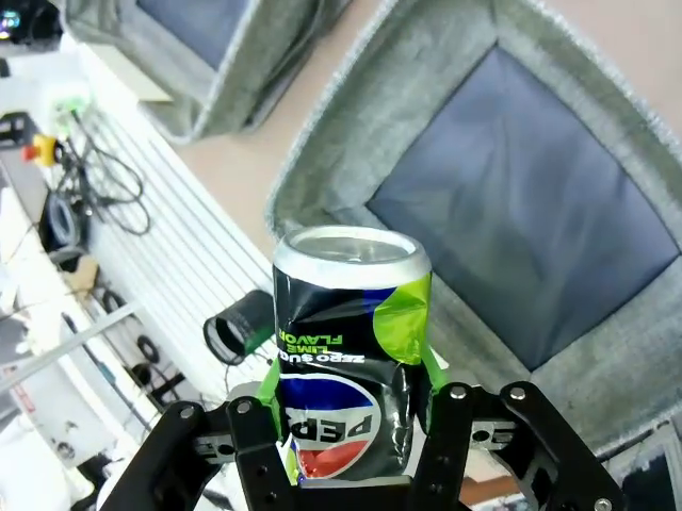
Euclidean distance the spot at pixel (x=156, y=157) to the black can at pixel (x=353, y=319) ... 61 centimeters
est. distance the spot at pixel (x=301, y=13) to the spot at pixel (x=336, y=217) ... 17 centimeters
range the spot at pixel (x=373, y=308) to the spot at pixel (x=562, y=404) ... 25 centimeters
